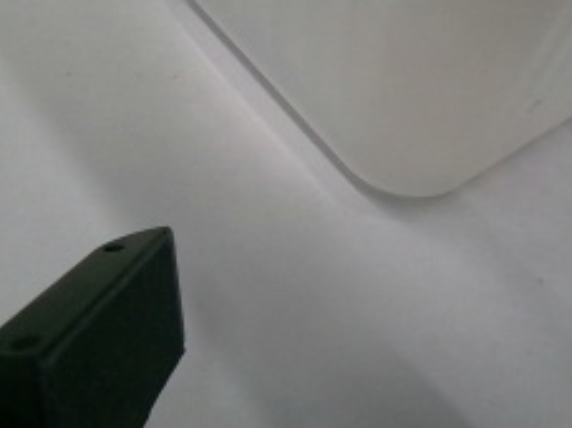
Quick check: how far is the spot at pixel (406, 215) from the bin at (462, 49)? 61 millimetres.
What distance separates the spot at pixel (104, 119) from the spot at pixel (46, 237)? 40 millimetres.
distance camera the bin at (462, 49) 105 millimetres.
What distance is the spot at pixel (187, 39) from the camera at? 185 millimetres.
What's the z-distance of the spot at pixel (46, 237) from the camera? 139 millimetres.
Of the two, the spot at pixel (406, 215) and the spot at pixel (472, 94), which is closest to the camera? The spot at pixel (472, 94).
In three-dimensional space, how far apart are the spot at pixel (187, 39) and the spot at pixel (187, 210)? 68 millimetres.
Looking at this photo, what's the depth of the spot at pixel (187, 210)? 148 millimetres.
